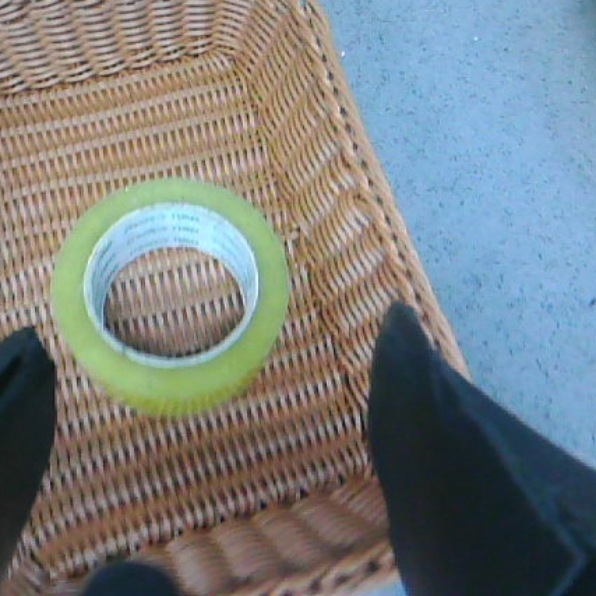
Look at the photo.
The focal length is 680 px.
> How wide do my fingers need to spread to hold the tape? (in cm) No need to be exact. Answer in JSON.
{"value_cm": 11}
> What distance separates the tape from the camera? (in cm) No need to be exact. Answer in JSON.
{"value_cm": 34}
